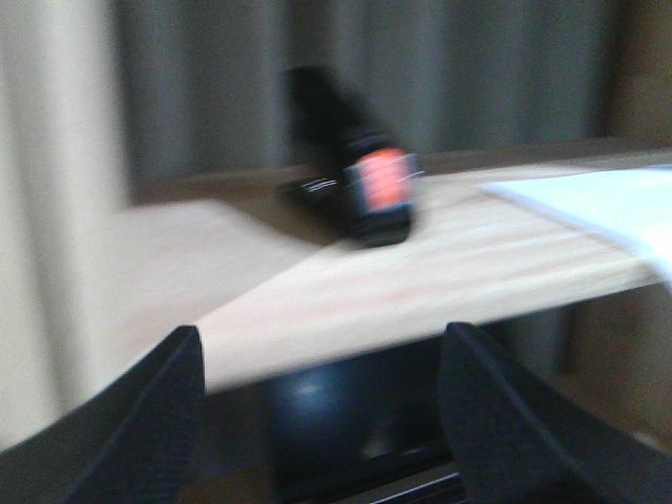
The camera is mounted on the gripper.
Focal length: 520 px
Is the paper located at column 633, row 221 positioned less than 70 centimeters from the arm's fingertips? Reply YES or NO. YES
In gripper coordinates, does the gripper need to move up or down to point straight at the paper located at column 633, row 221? down
